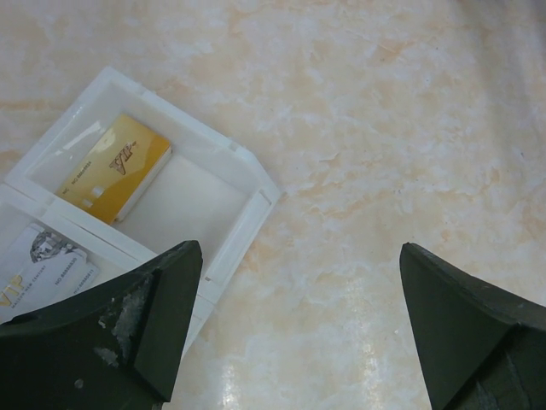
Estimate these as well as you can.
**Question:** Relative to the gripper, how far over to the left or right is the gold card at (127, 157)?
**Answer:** Left by 15.7 cm

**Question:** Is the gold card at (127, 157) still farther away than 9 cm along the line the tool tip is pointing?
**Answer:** Yes

